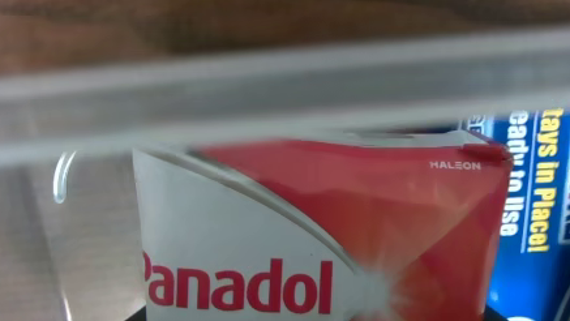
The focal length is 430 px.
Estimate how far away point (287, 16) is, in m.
0.125
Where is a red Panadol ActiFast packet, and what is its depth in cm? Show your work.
Pixel: (320, 239)
Edge pixels: (145, 274), (492, 265)
Apparent size = √((492 − 145)² + (274 − 265)²) = 347 px
Actual size ≈ 5.9 cm
Distance = focal length × actual size ÷ apparent size = 430 × 5.9 ÷ 347 = 7.3 cm
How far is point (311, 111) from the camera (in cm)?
12.8
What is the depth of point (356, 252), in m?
0.070
